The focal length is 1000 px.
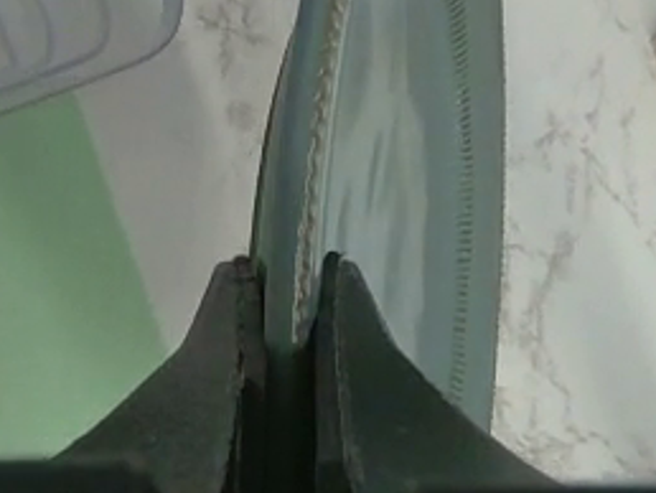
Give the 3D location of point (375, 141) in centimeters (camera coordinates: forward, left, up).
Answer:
(19.6, -0.9, 2.1)

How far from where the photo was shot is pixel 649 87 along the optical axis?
0.554m

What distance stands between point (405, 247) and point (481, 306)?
0.049 metres

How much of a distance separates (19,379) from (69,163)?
0.079 meters

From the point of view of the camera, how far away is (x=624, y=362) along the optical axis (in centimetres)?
52.8

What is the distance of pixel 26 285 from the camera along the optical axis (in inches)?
13.80

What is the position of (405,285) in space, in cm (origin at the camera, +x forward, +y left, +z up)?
(22.4, -1.7, -0.8)

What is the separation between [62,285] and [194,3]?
0.409 feet

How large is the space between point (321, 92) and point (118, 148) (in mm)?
273

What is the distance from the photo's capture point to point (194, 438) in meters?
0.084

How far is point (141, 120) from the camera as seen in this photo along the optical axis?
37.9 centimetres

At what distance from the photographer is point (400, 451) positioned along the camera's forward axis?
81mm

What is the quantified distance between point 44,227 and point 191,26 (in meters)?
0.101

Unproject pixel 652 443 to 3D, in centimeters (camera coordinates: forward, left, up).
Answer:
(53.7, -17.0, -10.2)

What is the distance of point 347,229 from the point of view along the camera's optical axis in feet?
0.595

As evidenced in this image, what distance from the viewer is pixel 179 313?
1.263 feet

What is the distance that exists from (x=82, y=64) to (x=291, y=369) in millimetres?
288

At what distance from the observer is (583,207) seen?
1.698 feet
